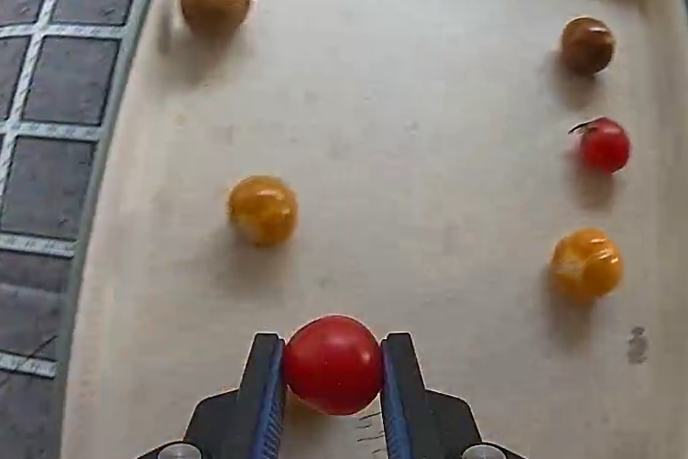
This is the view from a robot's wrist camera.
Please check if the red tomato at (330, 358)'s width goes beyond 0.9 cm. yes
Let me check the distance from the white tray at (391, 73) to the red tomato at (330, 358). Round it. 12 cm
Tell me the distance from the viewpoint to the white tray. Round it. 20 cm
